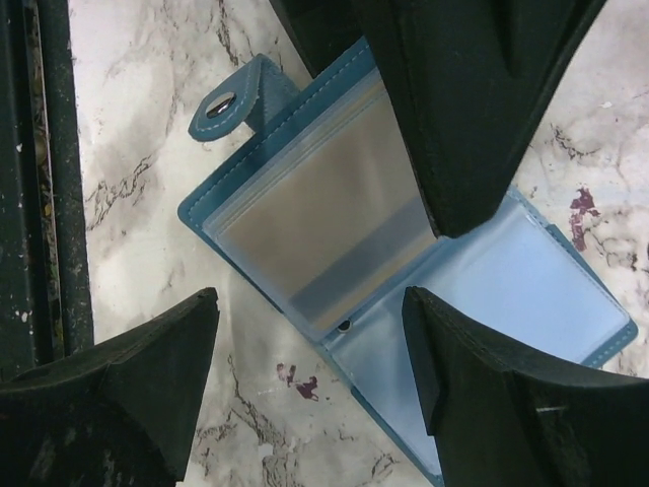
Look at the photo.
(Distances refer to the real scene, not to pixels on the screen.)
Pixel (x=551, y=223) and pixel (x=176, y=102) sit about 16.2 cm from each other.
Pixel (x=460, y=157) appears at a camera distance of 8.4 cm.
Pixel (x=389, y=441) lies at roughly 16.7 cm from the camera.
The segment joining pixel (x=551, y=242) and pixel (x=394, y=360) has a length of 7.8 cm.
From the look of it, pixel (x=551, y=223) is 15.9 cm from the camera.
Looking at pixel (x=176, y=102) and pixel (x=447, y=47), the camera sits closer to pixel (x=447, y=47).
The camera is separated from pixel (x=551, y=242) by 15.7 cm.
